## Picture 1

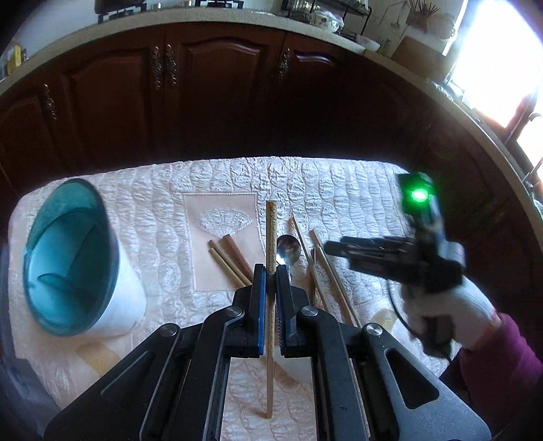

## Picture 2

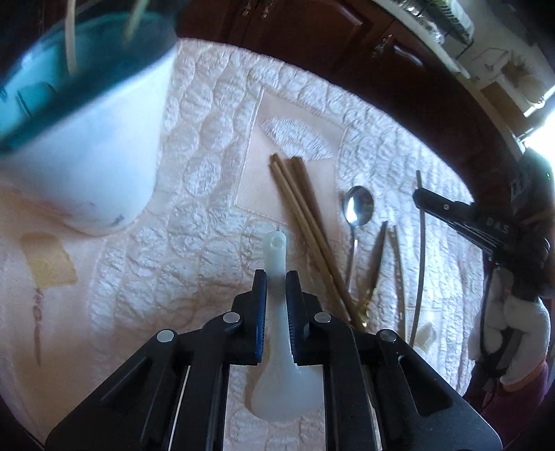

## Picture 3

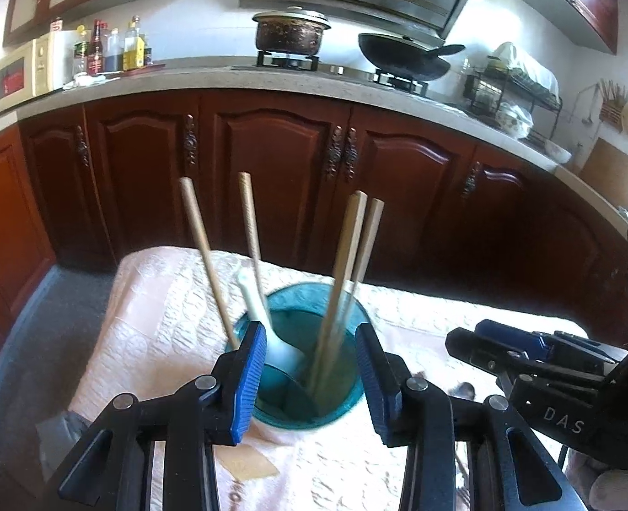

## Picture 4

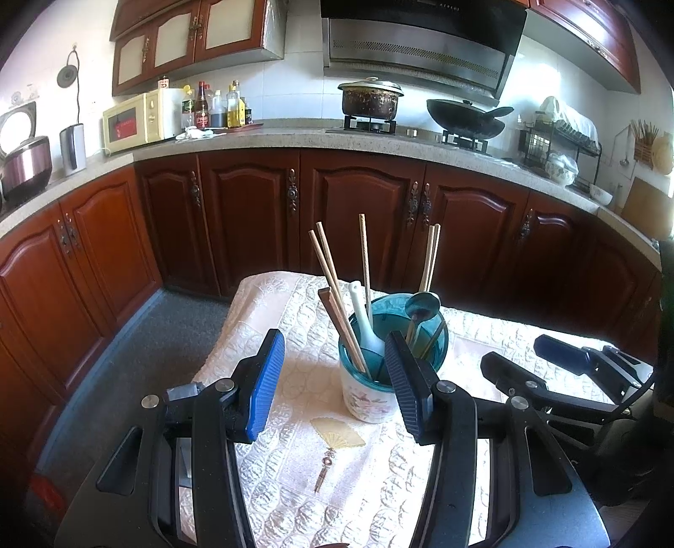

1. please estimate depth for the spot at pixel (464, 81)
It's 34.4 in away.
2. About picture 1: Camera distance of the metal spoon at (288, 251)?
I'd estimate 10.7 in.
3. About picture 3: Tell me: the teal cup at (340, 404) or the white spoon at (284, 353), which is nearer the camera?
It looks like the teal cup is nearer.
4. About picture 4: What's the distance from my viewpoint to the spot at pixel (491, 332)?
Around 15.0 in.
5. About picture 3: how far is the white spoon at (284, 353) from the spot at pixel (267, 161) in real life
They're about 24.1 in apart.
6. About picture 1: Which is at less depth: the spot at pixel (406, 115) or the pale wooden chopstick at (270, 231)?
Closer: the pale wooden chopstick at (270, 231)
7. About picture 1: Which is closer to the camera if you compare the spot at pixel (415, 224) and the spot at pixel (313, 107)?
The spot at pixel (415, 224) is nearer.
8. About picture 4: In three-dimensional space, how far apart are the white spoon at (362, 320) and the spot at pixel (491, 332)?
That's roughly 10.0 in.
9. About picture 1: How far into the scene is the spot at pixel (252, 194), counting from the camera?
Its depth is about 11.4 in.
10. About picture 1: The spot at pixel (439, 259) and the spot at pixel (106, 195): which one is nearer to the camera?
The spot at pixel (439, 259) is nearer the lens.
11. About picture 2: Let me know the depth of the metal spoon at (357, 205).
Approximately 7.8 in.
